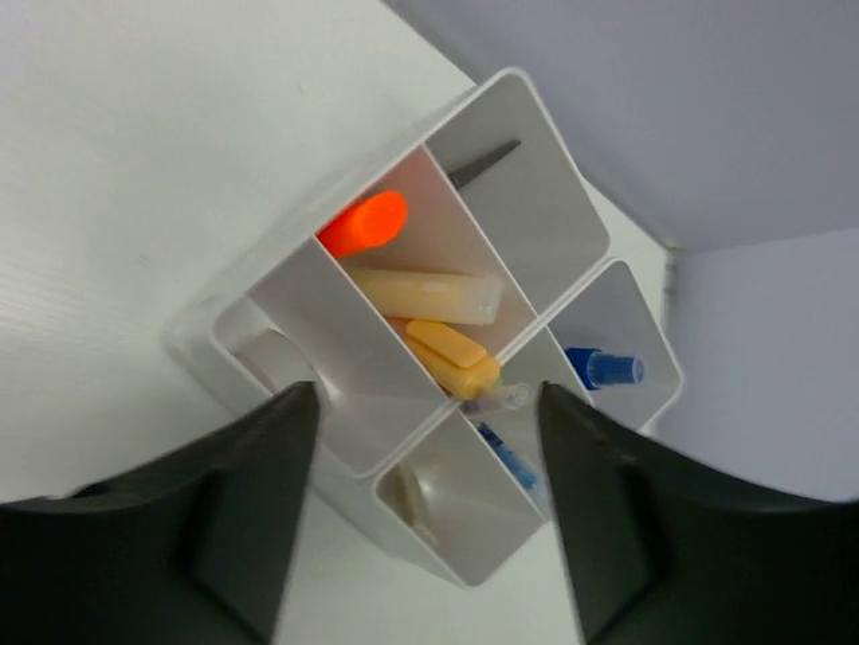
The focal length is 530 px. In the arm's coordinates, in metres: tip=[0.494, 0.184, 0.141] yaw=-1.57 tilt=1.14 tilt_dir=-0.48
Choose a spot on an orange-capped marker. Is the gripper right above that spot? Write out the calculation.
Orange-capped marker: pixel (368, 225)
Where the gripper would land: (218, 384)
Gap right in the picture ~ 0.008 m
Gap up in the picture ~ 0.057 m
Picture right, in the arm's axes = (cos(yaw), sin(yaw)) = (cos(-1.57), sin(-1.57)) = (0.001, -1.000)
Picture up, in the arm's axes = (-sin(yaw), cos(yaw)) = (1.000, 0.001)
Move = gap right * picture right + gap up * picture up = 0.008 * (0.001, -1.000) + 0.057 * (1.000, 0.001) = (0.057, -0.008) m
New position = tip + move = (0.494, 0.184) + (0.057, -0.008) = (0.551, 0.176) m
Distance to move = sqrt(0.057**2 + (-0.008)**2) = 0.058 m
Lined up (within 0.02 m)? 0.058 >= 0.02, so no
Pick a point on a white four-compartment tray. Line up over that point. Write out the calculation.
White four-compartment tray: pixel (524, 225)
Where the gripper would land: (218, 384)
Gap right in the picture ~ 0.110 m
Gap up in the picture ~ 0.077 m
Picture right, in the arm's axes = (cos(yaw), sin(yaw)) = (cos(-1.57), sin(-1.57)) = (0.001, -1.000)
Picture up, in the arm's axes = (-sin(yaw), cos(yaw)) = (1.000, 0.001)
Move = gap right * picture right + gap up * picture up = 0.110 * (0.001, -1.000) + 0.077 * (1.000, 0.001) = (0.077, -0.110) m
New position = tip + move = (0.494, 0.184) + (0.077, -0.110) = (0.571, 0.074) m
Distance to move = sqrt(0.077**2 + (-0.110)**2) = 0.134 m
Lined up before moving (within 0.02 m)? 0.134 >= 0.02, so no
